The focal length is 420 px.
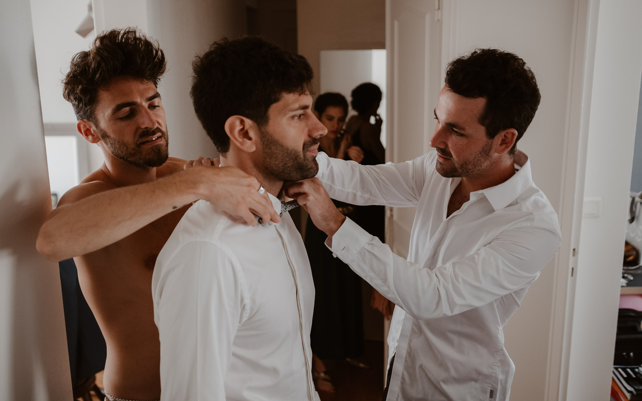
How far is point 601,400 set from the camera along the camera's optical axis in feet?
7.20

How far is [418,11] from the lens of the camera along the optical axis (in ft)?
6.88

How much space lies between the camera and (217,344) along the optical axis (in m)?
0.83

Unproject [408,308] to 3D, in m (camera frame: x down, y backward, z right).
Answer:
(0.30, -1.17, 0.24)

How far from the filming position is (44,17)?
3.23 meters

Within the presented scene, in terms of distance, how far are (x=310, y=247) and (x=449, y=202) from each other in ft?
4.74

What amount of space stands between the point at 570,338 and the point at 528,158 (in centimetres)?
117

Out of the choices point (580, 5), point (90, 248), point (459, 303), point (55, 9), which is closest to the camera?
point (90, 248)

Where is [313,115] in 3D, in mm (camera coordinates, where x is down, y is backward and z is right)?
(-220, -1085, -21)

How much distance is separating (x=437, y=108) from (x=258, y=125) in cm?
71

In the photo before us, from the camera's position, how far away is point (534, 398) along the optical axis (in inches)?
82.2

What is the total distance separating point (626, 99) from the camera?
1.91 meters

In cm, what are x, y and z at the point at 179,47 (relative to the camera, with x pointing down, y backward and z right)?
(-83, -227, -76)

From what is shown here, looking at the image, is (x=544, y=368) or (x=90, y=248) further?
(x=544, y=368)

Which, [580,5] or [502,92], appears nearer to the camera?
[502,92]

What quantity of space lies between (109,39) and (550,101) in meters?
1.78

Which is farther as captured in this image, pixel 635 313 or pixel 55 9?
pixel 55 9

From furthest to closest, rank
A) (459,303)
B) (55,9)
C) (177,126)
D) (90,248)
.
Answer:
(55,9) > (177,126) > (459,303) > (90,248)

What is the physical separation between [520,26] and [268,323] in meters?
1.68

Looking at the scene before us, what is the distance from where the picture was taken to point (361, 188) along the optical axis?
1598mm

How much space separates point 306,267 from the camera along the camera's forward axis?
1199mm

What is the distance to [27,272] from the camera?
973mm

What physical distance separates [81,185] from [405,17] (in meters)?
1.85
